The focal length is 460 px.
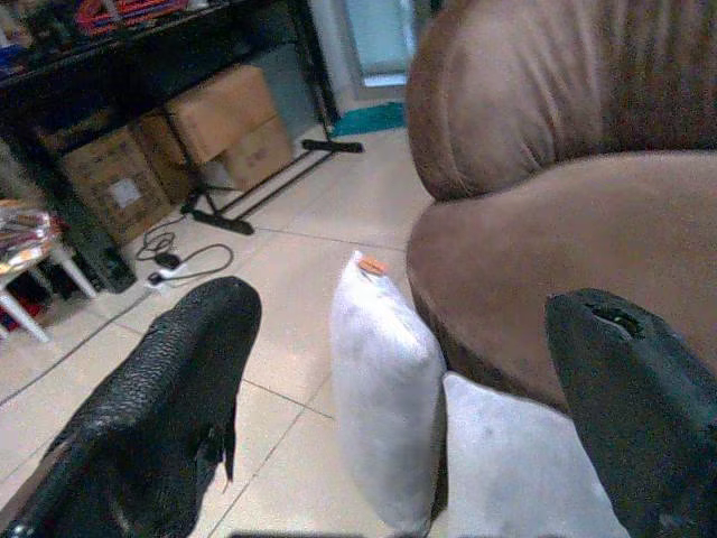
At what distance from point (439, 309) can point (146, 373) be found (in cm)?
55.6

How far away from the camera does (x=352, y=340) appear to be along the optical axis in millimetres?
625

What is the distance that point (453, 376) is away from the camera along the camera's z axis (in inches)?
21.21

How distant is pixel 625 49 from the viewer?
0.690m

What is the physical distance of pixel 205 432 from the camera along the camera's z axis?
0.237 feet

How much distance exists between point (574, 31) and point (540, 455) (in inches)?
24.59

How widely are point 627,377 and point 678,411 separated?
1.0 centimetres

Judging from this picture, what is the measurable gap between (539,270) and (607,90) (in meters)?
0.376

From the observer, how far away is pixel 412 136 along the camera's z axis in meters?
0.726

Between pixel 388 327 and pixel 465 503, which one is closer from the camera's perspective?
pixel 465 503

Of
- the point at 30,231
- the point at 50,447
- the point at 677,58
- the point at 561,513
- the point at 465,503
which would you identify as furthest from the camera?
the point at 30,231

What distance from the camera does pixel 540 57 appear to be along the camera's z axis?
70.4 centimetres

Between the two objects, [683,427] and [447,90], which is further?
[447,90]

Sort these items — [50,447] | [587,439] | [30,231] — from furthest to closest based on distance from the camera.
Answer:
[30,231], [587,439], [50,447]

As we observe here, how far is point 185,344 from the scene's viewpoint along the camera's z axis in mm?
70

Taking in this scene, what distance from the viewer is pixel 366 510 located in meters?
0.771

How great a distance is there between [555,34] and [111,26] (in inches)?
51.18

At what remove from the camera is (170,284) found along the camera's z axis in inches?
58.80

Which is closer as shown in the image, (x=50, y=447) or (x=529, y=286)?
(x=50, y=447)

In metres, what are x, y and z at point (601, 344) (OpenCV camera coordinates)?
(0.042, 0.013, 0.080)

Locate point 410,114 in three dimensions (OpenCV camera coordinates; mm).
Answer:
(77, -240, 715)

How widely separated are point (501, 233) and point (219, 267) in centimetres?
110.2

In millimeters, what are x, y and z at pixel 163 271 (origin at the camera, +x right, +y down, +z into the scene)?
(-644, 10, 1485)
